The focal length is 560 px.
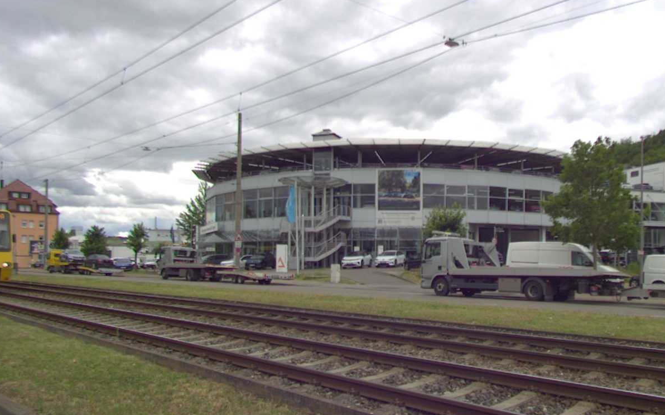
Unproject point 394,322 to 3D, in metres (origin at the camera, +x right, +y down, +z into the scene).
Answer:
(1.46, 2.58, 12.69)

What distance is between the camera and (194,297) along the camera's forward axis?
20.8 metres

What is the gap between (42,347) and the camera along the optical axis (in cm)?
904

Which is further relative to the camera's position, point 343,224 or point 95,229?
point 95,229

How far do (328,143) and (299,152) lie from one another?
6112 mm

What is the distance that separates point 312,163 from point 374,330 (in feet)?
154

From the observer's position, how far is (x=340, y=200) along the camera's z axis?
58922 mm

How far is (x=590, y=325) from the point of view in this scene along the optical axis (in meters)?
10.1

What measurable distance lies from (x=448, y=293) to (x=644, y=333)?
46.8ft

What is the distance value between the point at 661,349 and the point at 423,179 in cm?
4703

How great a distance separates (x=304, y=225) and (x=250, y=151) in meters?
12.4

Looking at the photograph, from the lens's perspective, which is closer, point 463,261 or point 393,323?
point 393,323

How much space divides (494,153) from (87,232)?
168 feet

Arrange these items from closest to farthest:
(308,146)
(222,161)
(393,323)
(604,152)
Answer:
1. (393,323)
2. (604,152)
3. (308,146)
4. (222,161)

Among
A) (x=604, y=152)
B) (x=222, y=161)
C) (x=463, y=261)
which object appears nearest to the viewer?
(x=463, y=261)

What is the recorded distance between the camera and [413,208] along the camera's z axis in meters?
54.6

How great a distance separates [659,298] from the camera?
1697 centimetres

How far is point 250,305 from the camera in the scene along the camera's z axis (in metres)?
17.3

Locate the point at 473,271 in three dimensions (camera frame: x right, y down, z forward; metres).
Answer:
(5.73, 2.51, 22.01)

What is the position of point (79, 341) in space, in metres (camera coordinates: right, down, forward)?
(-4.34, 2.27, 9.98)

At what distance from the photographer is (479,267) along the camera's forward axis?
928 inches

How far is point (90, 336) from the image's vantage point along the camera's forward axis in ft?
37.2
